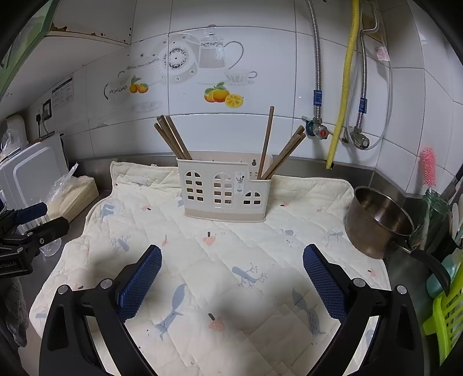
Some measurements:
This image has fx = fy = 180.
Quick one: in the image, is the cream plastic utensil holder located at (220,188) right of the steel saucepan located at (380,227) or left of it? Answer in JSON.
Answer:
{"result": "left"}
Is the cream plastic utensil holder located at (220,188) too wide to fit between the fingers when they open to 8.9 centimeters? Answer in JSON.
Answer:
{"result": true}
